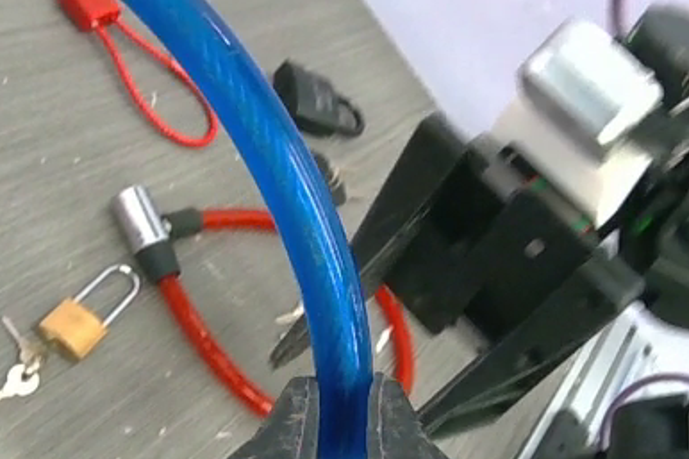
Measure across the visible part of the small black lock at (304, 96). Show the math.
Actual size ≈ 8.5 cm
Opposite edges: (276, 70), (350, 139)
Size in pixels = √((350 - 276)² + (139 - 70)²) = 101 px
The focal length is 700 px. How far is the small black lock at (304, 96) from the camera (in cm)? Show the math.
Depth = focal length · actual size / size in pixels = 700 · 8.5 / 101 = 58.9 cm
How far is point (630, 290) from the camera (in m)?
0.259
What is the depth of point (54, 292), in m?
0.401
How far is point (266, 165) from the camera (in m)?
0.129
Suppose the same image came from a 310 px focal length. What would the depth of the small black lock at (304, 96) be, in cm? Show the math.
Depth = focal length · actual size / size in pixels = 310 · 8.5 / 101 = 26.1 cm
